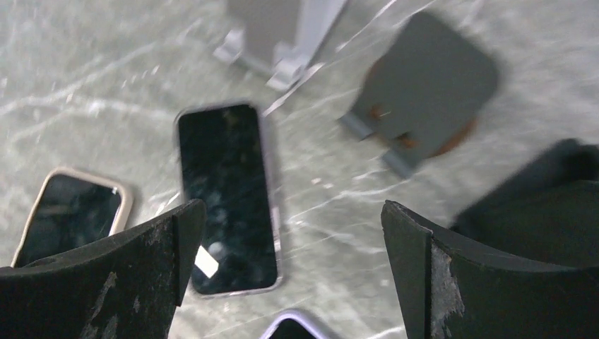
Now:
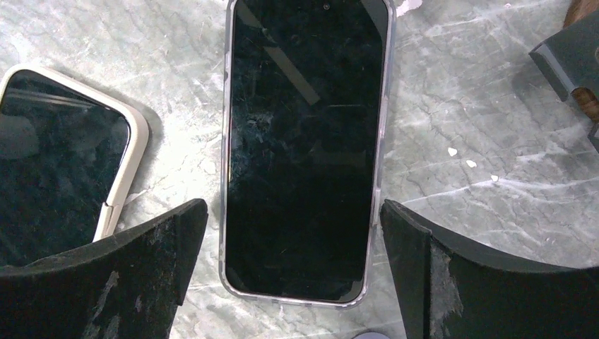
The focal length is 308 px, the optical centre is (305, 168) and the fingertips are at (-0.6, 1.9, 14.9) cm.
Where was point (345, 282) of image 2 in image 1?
[263, 275]
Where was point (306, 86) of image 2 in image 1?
[222, 157]
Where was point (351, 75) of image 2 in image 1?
[245, 147]
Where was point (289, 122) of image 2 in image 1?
[217, 179]
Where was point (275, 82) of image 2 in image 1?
[205, 159]
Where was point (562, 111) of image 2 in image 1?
[372, 146]
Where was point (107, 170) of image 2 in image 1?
[107, 225]
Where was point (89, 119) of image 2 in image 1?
[95, 196]
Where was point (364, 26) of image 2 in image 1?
[250, 120]
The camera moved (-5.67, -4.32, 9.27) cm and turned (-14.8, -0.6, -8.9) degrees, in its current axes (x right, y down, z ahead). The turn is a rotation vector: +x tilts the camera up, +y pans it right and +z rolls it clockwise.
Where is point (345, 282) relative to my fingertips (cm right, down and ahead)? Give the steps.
Match in image 1: (263, 275)
Lens distortion: small
Without the rotation = (263, 275) rotated by (14.8, 0.6, 8.9) degrees = (259, 185)
Parallax in y = 185 - 282 = -97 px
Pixels from centre = 185 - 168 = 17 px
Depth = (focal length * move down - pixels from centre * move ahead) / parallax = (308 * (-4.32) - 17 * 9.27) / (-97) = (-1330.56 - 157.59) / (-97) = -1488.15 / (-97) = 15.3 cm
Right of the camera = (x - centre x) * depth / focal length = (345 - 305) * 15.3 / 308 = 2.0 cm
Down from the camera = (y - centre y) * depth / focal length = (282 - 168) * 15.3 / 308 = 5.7 cm
From the fingertips = (right, down, depth) - fingertips = (2.0, 5.7, 15.3) - (-0.6, 1.9, 14.9) = (2.6, 3.8, 0.4) cm
If I closed now, would that point be between the fingertips? no
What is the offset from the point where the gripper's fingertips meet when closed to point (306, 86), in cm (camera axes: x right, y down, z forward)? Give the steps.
Match in image 1: (222, 157)
Lens distortion: small
Without the rotation = (222, 157) rotated by (14.8, 0.6, 8.9) degrees = (231, 62)
Parallax in x = 231 - 306 = -75 px
Pixels from centre = 231 - 305 = -74 px
Depth = (focal length * move right - pixels from centre * move ahead) / parallax = (308 * (-5.67) - (-74) * 9.27) / (-75) = (-1746.36 - (-685.98)) / (-75) = -1060.38 / (-75) = 14.1 cm
Right of the camera = (x - centre x) * depth / focal length = (306 - 305) * 14.1 / 308 = 0.0 cm
Down from the camera = (y - centre y) * depth / focal length = (86 - 168) * 14.1 / 308 = -3.8 cm
From the fingertips = (right, down, depth) - fingertips = (0.0, -3.8, 14.1) - (-0.6, 1.9, 14.9) = (0.6, -5.7, -0.8) cm
If I closed now, would that point be between the fingertips? no
